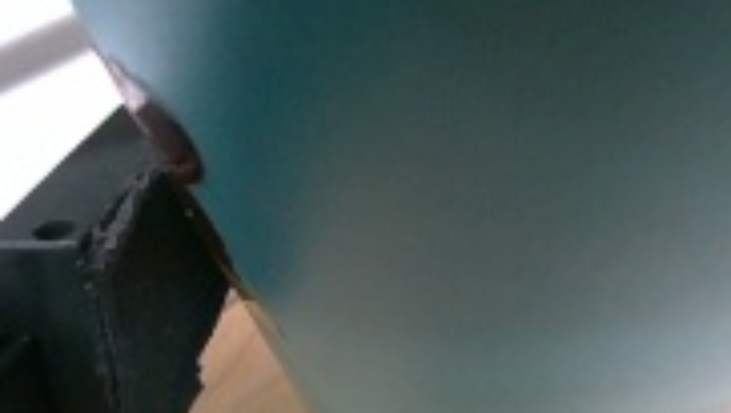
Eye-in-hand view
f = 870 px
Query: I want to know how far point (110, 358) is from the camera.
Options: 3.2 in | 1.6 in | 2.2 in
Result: 3.2 in
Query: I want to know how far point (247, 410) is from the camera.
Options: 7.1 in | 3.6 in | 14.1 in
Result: 7.1 in
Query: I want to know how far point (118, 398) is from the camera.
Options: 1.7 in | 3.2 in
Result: 3.2 in
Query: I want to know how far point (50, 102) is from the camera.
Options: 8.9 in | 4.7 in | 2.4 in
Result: 8.9 in
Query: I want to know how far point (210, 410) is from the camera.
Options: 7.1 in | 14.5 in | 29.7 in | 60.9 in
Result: 7.1 in
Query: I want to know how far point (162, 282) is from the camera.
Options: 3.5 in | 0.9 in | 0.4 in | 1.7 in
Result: 3.5 in
